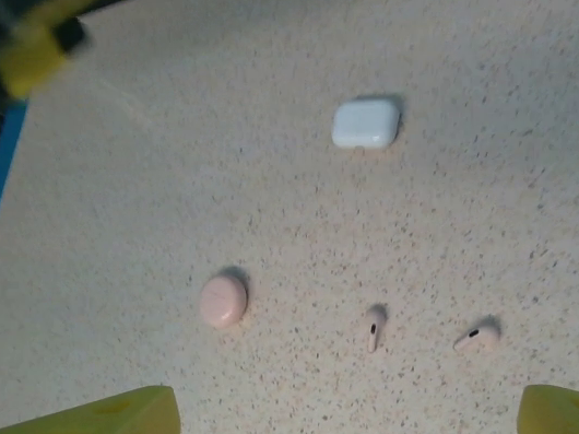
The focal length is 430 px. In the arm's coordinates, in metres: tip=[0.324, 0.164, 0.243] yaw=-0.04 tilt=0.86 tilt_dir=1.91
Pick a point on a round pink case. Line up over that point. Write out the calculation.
Round pink case: pixel (223, 300)
Going straight down, the gripper lands at: (480, 393)
Error right in the picture: about -0.210 m
Error up in the picture: about 0.081 m
Picture right, in the arm's axes = (cos(yaw), sin(yaw)) = (cos(-0.04), sin(-0.04)) = (0.999, -0.040)
Picture up, in the arm's axes = (-sin(yaw), cos(yaw)) = (0.040, 0.999)
Move = error right * picture right + error up * picture up = -0.210 * (0.999, -0.040) + 0.081 * (0.040, 0.999) = (-0.207, 0.089) m
Target = tip + move = (0.324, 0.164) + (-0.207, 0.089) = (0.117, 0.253) m
Distance to move = sqrt((-0.207)^2 + 0.089^2) = 0.225 m
Already lined up (within 0.02 m)? 0.225 >= 0.02, so no
